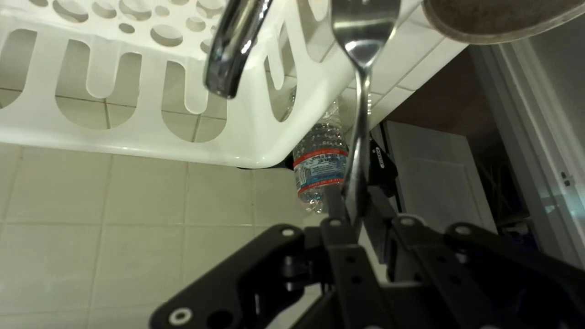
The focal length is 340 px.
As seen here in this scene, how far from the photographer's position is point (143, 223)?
50.9cm

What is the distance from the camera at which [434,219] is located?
2276mm

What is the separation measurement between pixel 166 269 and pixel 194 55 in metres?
0.32

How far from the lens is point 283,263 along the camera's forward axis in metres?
0.11

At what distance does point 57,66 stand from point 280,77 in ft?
0.62

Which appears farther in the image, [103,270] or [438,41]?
[103,270]

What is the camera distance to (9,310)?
41.0cm

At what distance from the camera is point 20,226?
1.466 ft

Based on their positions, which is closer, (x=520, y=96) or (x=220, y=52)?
(x=220, y=52)

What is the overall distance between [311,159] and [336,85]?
0.15m

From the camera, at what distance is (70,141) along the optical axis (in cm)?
27.0

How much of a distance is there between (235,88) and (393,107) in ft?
1.24

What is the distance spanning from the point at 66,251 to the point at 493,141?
307.0 centimetres

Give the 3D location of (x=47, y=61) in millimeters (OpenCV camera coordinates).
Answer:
(-208, -89, 282)

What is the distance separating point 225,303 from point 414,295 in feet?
0.17

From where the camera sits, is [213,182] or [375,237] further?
[213,182]

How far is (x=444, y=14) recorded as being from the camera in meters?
0.29

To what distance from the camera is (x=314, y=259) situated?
12.1 centimetres

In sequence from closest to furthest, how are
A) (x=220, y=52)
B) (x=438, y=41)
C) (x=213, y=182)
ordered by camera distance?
(x=220, y=52) < (x=438, y=41) < (x=213, y=182)

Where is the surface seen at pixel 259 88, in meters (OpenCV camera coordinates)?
(-0.037, -0.082, 0.348)

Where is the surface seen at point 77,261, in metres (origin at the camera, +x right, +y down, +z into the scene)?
(-0.297, 0.128, 0.457)

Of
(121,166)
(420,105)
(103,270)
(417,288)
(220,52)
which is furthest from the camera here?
(420,105)

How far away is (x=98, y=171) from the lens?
1.686ft
